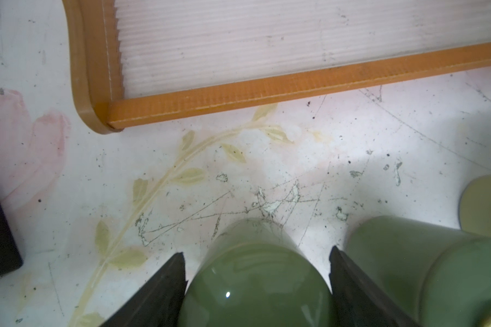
Fingertips to the sage green canister seen at (450,274), what's the distance?
A: 92 millimeters
B: 46 millimeters
A
